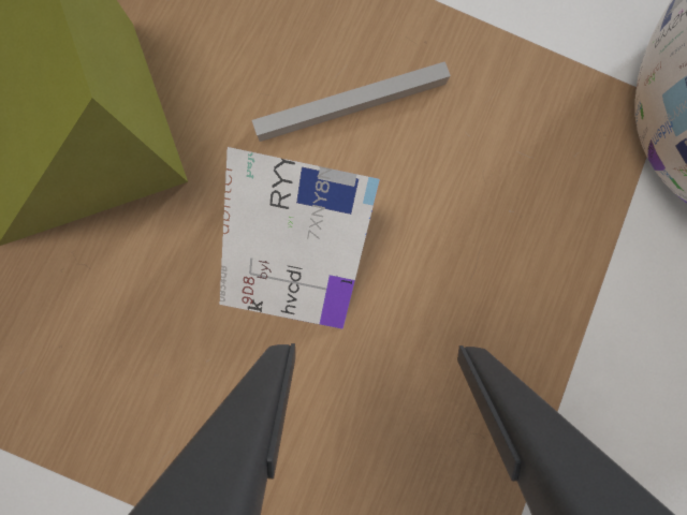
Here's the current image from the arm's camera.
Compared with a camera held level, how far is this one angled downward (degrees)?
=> 83°
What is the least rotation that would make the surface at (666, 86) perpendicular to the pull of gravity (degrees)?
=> 80°
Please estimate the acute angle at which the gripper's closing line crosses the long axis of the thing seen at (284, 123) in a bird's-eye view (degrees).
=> 20°
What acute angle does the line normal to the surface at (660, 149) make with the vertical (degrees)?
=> 68°
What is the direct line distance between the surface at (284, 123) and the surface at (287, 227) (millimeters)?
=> 60mm
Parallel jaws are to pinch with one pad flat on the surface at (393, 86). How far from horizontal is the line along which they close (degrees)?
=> 89°
